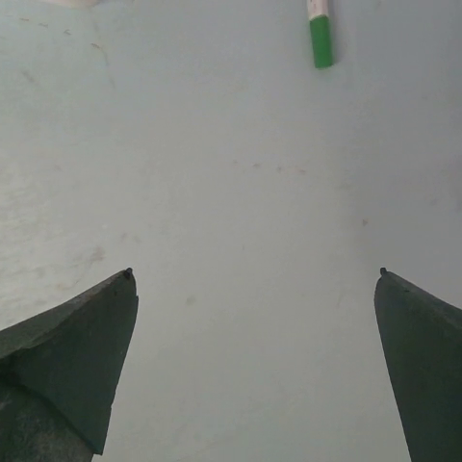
Q1. Say whether the teal-capped marker is less than 50 centimetres from the pincer tips. Reply YES or NO.
A1. YES

